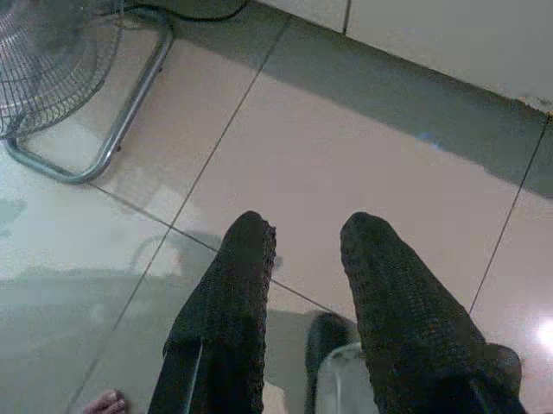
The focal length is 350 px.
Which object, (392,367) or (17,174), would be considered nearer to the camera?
(392,367)

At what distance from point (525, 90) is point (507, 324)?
399mm

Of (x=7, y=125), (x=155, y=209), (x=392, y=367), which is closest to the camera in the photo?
(x=392, y=367)

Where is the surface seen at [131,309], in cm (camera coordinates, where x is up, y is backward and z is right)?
(-19.4, -66.7, -28.1)

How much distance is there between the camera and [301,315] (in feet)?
2.116

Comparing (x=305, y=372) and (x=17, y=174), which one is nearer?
(x=305, y=372)

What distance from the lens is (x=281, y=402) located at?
62.3 centimetres

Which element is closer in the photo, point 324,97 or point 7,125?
point 7,125

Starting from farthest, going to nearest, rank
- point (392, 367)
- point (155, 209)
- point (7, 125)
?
point (155, 209)
point (7, 125)
point (392, 367)

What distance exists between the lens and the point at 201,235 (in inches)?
26.91

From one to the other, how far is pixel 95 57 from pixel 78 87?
0.066 m

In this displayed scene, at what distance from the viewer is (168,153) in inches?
28.24

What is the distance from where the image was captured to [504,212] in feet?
2.067

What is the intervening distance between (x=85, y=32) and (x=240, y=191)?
376mm

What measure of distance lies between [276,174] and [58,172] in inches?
17.74

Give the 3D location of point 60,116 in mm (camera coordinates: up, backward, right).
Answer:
(154, -585, -367)

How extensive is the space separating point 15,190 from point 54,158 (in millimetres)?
104

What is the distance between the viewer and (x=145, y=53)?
0.754 meters

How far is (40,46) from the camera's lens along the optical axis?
1.711 feet

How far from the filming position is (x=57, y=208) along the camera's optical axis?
71.5 centimetres

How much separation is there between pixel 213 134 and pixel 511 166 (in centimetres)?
57.5

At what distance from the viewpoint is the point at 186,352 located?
2.39 inches

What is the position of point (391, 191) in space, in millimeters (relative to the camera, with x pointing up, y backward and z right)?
(30, -659, 214)
